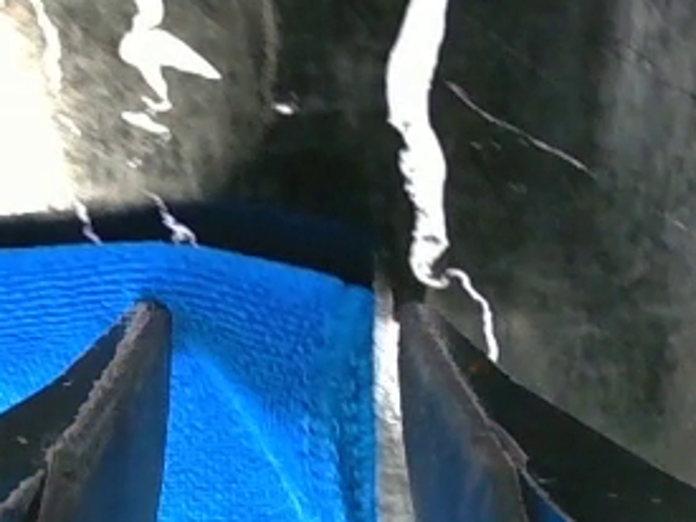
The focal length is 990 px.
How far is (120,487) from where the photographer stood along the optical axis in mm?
106

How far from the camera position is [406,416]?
0.142 meters

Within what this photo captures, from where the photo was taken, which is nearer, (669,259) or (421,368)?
(421,368)

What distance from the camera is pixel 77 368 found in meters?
0.115

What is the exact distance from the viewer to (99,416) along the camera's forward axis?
0.100 m

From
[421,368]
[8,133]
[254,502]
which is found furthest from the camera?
[254,502]

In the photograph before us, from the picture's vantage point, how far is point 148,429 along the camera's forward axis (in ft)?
0.409

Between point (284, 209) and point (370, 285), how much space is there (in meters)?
0.018

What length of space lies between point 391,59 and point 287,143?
0.064 feet

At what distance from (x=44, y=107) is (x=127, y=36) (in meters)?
0.017

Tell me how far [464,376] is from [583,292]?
0.167 feet

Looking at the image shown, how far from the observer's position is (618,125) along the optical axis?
0.476 feet

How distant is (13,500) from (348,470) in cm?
9.4

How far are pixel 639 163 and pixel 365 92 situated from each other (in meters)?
0.042

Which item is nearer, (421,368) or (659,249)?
(421,368)

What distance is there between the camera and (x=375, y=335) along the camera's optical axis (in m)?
0.160

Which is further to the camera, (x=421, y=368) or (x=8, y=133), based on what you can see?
(x=8, y=133)

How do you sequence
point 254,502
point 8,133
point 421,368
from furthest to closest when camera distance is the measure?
point 254,502, point 8,133, point 421,368

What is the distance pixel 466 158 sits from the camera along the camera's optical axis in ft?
0.483

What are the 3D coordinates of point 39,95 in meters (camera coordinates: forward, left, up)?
(0.143, 0.046, 0.025)

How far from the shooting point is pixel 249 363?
0.518 feet

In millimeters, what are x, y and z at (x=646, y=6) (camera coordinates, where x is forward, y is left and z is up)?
(138, -41, 35)

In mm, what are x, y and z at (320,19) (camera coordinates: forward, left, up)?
(138, 4, 34)
